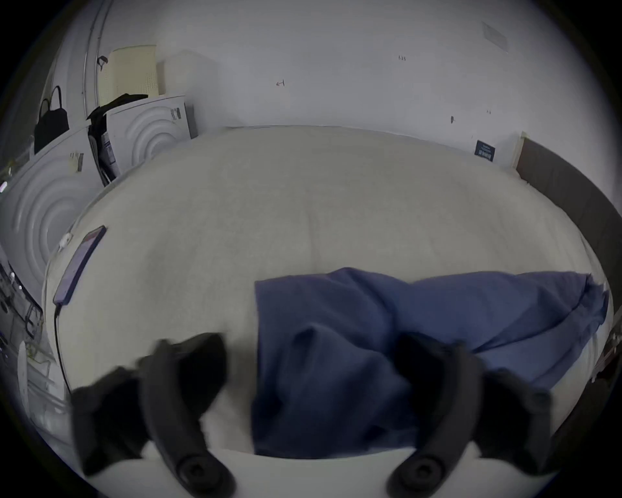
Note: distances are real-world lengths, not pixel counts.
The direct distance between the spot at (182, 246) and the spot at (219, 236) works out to 0.05 m.
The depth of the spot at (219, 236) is 0.20 m.
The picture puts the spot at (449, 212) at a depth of 0.20 m.
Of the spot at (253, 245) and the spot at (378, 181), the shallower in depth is the spot at (253, 245).
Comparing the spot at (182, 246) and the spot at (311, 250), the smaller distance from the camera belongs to the spot at (311, 250).
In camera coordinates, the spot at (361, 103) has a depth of 0.76 m.
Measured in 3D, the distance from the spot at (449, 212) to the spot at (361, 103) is 0.93 m.
